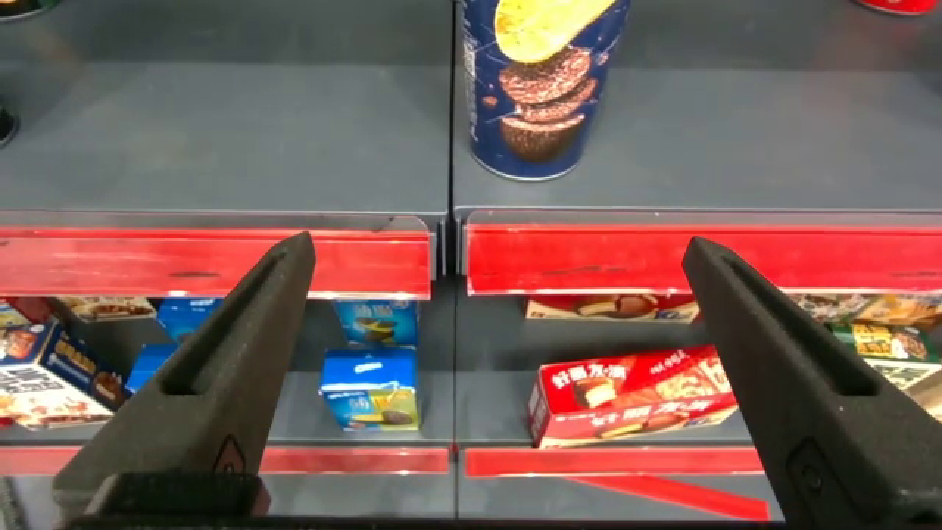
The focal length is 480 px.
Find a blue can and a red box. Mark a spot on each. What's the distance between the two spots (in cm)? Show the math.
Blue can: at (537, 43), depth ≈ 20.1 cm
Red box: at (613, 398), depth ≈ 48.9 cm
Difference across the image ≈ 25.9 cm
Depth difference = 48.9 − 20.1 = 28.8 cm
Distance = √(difference across the image² + depth difference²) = √(25.9² + 28.8²) = 38.7 cm
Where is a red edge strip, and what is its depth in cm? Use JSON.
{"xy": [24, 461], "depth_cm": 57.6}
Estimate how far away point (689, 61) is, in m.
0.329
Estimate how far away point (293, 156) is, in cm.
27.5
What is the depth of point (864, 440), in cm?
6.9
